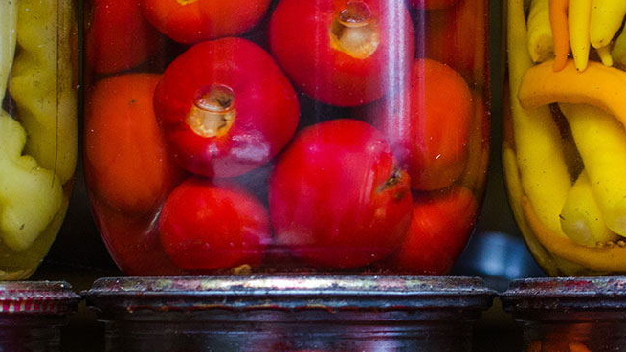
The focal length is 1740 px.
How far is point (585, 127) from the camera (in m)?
0.384
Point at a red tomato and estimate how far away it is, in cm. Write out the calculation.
Location: (340, 195)
Edges: (332, 120), (346, 267)
Apparent span = √((346 − 332)² + (267 − 120)²) = 148 px
True span ≈ 3.1 cm
Depth = focal length × true span ÷ apparent span = 1740 × 3.1 ÷ 148 = 36.4 cm
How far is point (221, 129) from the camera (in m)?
0.369
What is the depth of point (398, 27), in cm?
38.0
